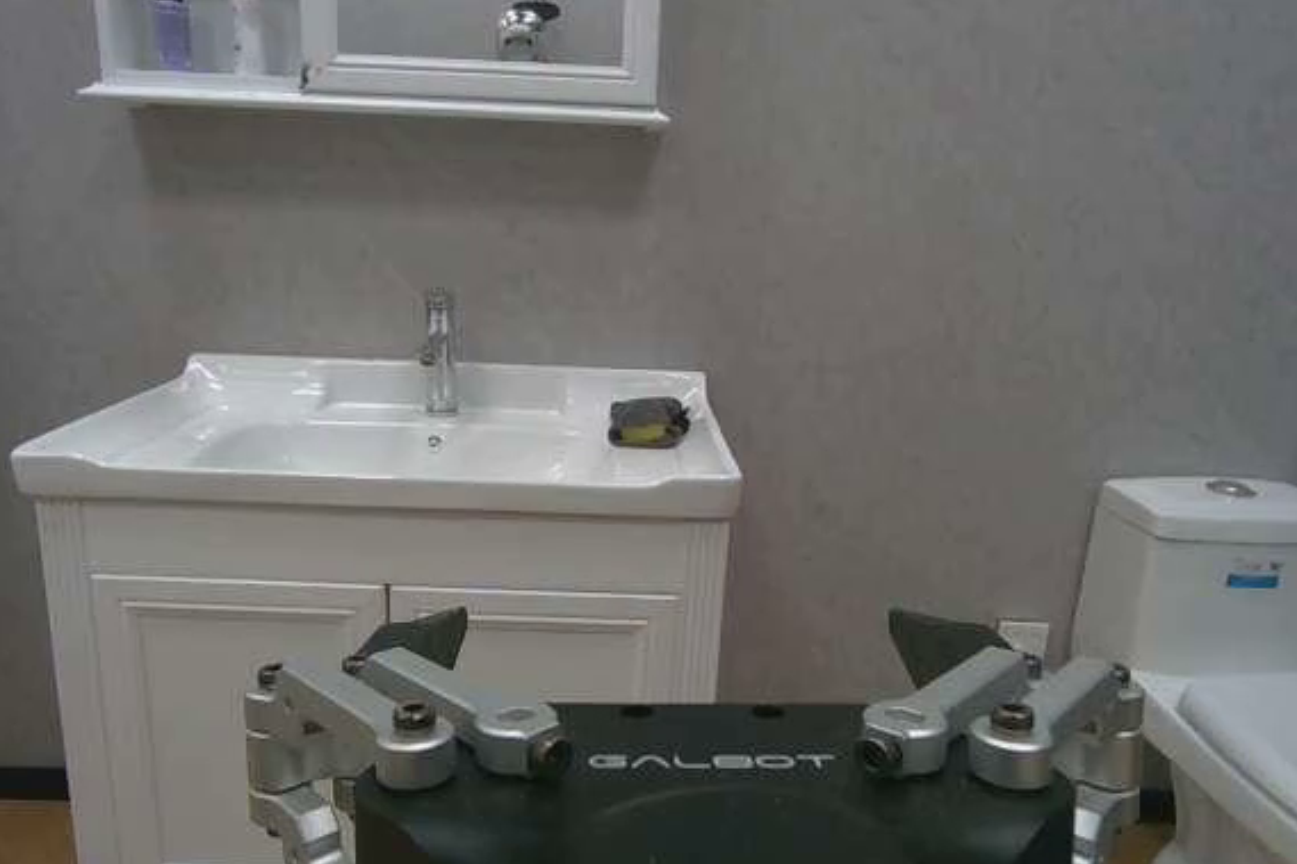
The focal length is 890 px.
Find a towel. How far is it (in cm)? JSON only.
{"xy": [648, 422], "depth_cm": 124.1}
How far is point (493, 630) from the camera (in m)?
1.026
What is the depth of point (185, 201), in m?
1.342
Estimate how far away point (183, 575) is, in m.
0.996
